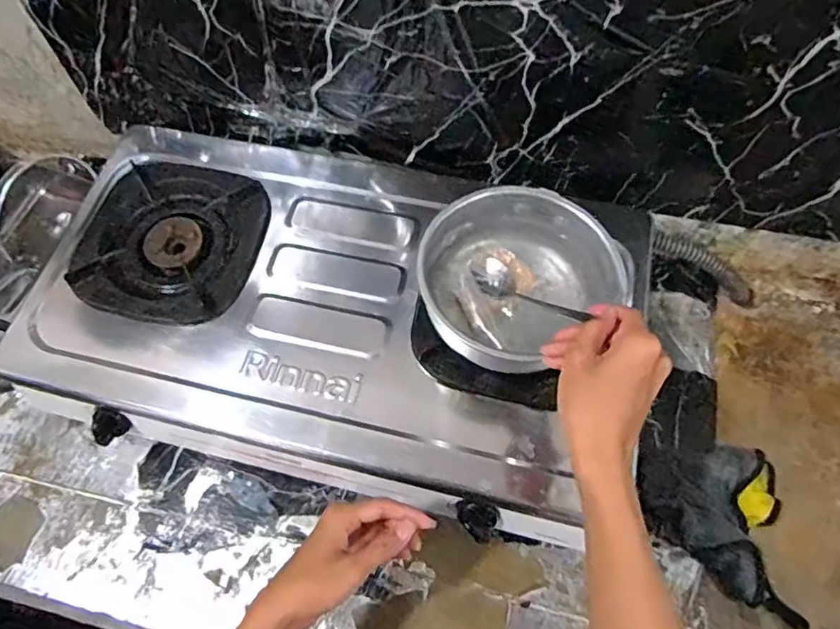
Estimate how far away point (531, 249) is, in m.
0.542
